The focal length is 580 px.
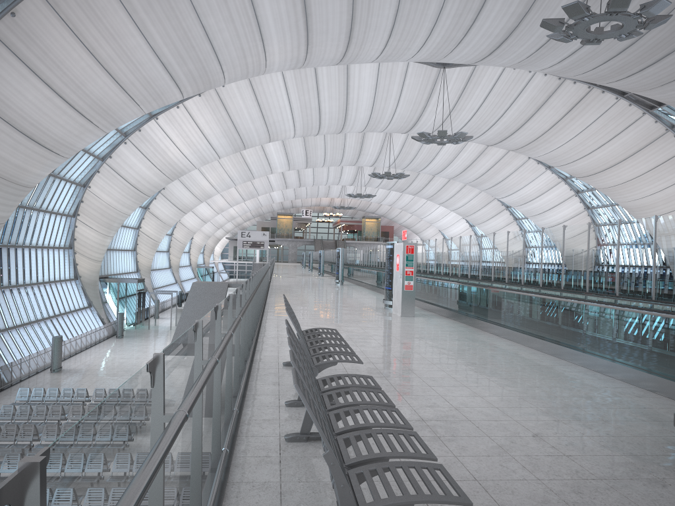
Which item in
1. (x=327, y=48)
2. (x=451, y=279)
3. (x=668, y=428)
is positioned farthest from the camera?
(x=327, y=48)

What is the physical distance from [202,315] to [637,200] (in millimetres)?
38925

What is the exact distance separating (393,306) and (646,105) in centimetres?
3414

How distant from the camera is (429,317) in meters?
14.2

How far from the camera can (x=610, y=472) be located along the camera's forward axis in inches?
156

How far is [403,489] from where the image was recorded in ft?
7.78

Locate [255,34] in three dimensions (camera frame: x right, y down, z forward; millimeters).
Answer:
(-3473, -9249, 24741)

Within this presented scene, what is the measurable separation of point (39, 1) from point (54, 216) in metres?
19.7

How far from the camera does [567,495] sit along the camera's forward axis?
11.6 feet

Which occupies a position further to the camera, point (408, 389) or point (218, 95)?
point (218, 95)

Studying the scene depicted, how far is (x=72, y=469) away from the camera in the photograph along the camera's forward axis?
1.12 meters

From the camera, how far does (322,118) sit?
43349mm

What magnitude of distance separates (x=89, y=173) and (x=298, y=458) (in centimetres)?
3932

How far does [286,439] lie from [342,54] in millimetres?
26593

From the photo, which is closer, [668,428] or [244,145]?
[668,428]

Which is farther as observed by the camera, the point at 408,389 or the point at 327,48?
the point at 327,48

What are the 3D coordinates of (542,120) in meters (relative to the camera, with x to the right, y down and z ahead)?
(15.14, -9.82, 43.23)

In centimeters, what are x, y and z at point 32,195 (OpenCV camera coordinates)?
(-1739, -329, 3334)

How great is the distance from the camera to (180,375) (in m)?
2.39

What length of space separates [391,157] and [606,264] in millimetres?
53341

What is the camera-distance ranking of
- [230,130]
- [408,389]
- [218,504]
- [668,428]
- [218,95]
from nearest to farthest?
1. [218,504]
2. [668,428]
3. [408,389]
4. [218,95]
5. [230,130]

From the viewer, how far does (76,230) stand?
135 feet

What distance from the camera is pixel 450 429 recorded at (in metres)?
4.85
